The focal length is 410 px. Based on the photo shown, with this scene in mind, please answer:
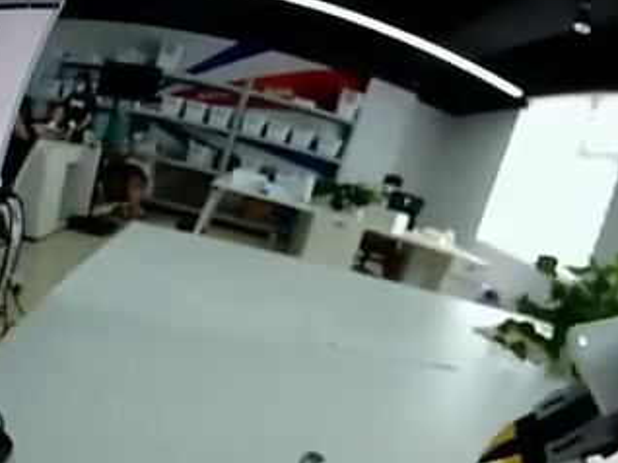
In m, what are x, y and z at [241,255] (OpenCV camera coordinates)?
(-0.187, 0.064, 1.144)

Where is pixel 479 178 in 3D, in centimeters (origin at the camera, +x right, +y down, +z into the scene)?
(220.3, -77.7, 510.6)

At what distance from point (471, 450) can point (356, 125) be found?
19.315ft

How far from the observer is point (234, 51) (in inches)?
218.72

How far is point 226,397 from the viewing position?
1.477 feet

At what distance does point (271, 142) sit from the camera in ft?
18.821

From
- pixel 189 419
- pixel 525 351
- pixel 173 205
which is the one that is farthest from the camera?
pixel 173 205

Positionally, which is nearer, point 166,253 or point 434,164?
point 166,253

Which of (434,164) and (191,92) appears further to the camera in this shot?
(434,164)

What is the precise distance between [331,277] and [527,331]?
0.558 meters

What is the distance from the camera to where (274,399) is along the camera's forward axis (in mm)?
471

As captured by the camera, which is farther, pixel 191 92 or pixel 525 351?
pixel 191 92

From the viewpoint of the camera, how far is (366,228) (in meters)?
3.350

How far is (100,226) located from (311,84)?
3.599 metres

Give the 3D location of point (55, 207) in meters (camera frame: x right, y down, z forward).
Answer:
(-2.386, -0.350, 3.374)

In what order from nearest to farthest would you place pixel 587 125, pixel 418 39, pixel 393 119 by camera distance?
1. pixel 587 125
2. pixel 418 39
3. pixel 393 119

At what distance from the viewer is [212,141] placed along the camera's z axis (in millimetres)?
5585

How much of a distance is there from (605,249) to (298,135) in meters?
4.224

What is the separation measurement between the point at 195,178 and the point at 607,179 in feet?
16.062

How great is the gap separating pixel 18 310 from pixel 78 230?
1956 millimetres

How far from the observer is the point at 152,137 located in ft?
17.722

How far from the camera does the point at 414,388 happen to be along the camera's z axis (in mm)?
601

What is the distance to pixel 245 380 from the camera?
1.646 feet
